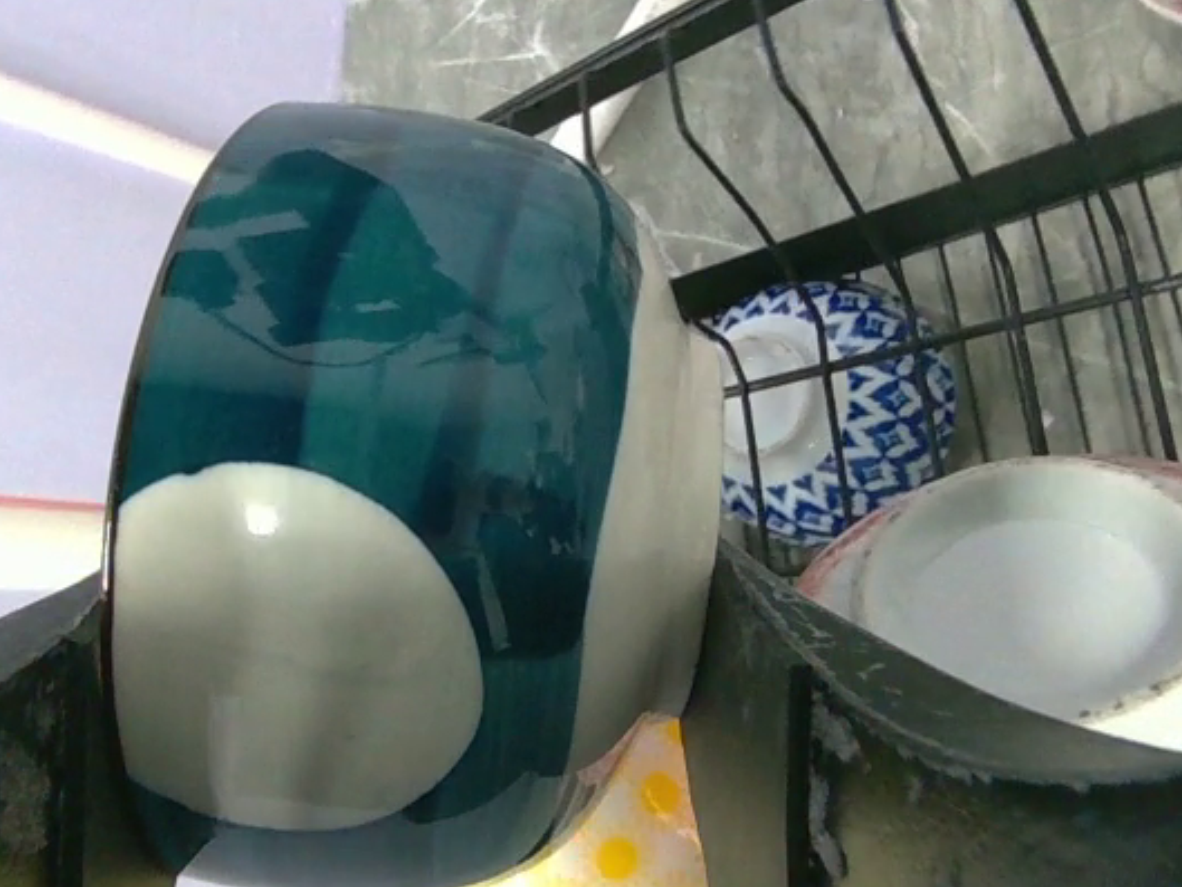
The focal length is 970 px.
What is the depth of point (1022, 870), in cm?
5.2
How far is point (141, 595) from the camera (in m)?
0.093
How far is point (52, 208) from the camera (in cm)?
58.1
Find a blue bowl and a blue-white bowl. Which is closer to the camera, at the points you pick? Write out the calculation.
Blue bowl: at (414, 497), depth ≈ 9.2 cm
Blue-white bowl: at (894, 418), depth ≈ 36.4 cm
Compare the depths: 9.2 < 36.4
Closer: blue bowl
